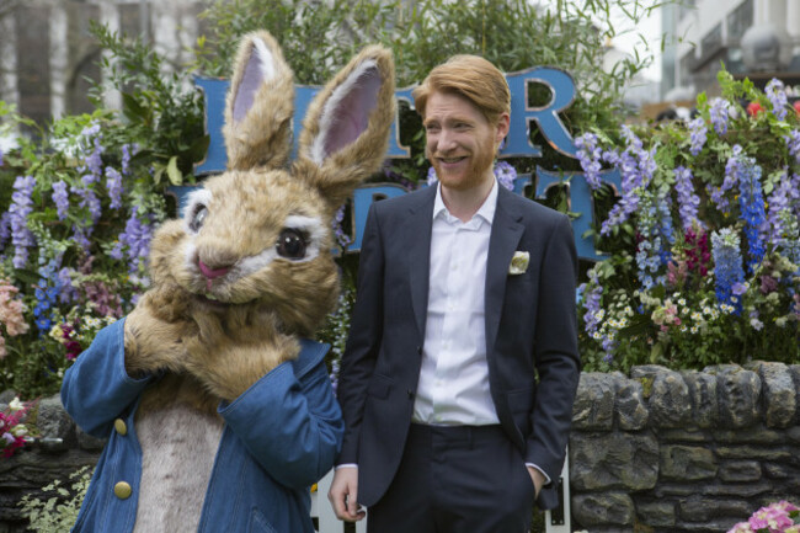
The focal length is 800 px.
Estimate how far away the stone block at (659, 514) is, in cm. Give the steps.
Edges: (637, 513), (676, 514)
Actual span ≈ 17.9 cm
Span in the image = √((676 − 637)² + (514 − 513)²) = 39 px
Distance from the camera = focal length × actual span / span in the image = 800 × 17.9 / 39 = 367.2 cm
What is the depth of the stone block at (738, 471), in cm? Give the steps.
Edges: (719, 472), (762, 470)
Actual span ≈ 19.8 cm
Span in the image = √((762 − 719)² + (472 − 470)²) = 43 px
Distance from the camera = focal length × actual span / span in the image = 800 × 19.8 / 43 = 368.4 cm
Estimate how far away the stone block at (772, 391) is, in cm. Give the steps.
Edges: (765, 361), (785, 427)
Actual span ≈ 31.1 cm
Span in the image = √((785 − 765)² + (427 − 361)²) = 69 px
Distance from the camera = focal length × actual span / span in the image = 800 × 31.1 / 69 = 360.6 cm
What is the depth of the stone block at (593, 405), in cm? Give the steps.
Edges: (594, 372), (593, 430)
Actual span ≈ 26.2 cm
Span in the image = √((594 − 593)² + (430 − 372)²) = 58 px
Distance from the camera = focal length × actual span / span in the image = 800 × 26.2 / 58 = 361.4 cm
